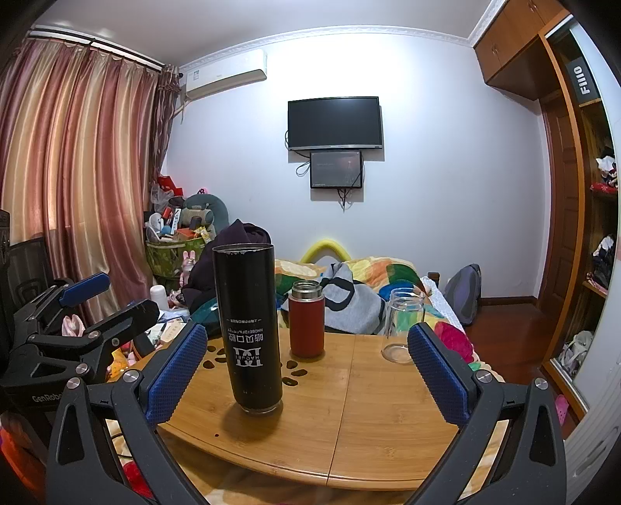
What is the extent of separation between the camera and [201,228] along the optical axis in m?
1.858

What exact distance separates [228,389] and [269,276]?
0.199 metres

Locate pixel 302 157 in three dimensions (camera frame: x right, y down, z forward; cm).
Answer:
(-2.4, -80.7, 181.2)

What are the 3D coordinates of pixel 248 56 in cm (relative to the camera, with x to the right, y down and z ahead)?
(-49.4, -176.5, 151.5)

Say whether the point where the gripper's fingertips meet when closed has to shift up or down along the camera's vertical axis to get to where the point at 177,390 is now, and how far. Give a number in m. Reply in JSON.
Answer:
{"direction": "down", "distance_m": 0.017}

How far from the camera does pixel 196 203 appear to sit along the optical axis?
1.978 meters

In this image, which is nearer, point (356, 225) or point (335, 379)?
point (335, 379)

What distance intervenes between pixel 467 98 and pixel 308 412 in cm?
234.6

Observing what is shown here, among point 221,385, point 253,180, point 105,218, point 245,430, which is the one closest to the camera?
point 245,430

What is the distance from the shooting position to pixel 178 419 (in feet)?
0.726

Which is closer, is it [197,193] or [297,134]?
[297,134]

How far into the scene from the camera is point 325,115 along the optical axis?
5.358 feet

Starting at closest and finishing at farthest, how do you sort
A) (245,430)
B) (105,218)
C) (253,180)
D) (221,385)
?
(245,430)
(221,385)
(105,218)
(253,180)

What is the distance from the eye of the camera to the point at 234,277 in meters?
0.211

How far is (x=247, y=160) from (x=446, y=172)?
1.658 metres

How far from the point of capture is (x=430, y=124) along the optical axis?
1.505 m

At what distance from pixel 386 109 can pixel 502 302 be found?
6.550 feet

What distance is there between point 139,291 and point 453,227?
261.3 cm

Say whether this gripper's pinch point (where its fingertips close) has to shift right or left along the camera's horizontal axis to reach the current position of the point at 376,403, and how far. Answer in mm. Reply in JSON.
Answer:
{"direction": "right", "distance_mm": 94}

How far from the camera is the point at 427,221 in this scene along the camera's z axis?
1703mm

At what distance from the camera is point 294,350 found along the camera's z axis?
1.302 feet

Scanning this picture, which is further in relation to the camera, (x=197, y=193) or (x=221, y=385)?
(x=197, y=193)

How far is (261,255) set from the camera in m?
0.217

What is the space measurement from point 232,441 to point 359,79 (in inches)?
86.57

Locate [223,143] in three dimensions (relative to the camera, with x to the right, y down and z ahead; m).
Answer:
(-0.744, -1.037, 1.918)

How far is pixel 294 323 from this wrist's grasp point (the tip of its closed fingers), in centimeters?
26.8

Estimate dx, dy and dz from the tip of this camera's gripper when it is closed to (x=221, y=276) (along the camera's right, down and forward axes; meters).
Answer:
(-0.080, -0.019, 0.086)
